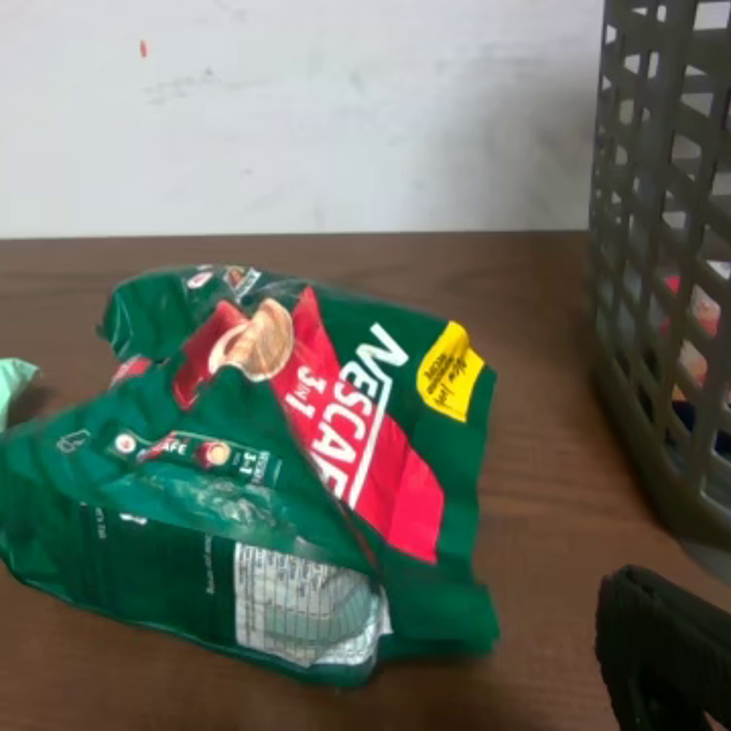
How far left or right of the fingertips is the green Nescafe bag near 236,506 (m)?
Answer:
Around 0.013 m to the left.
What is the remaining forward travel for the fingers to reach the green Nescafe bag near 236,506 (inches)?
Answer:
The green Nescafe bag near 236,506 is 4.6 in ahead.
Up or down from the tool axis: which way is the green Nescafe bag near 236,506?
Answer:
Move the gripper down.
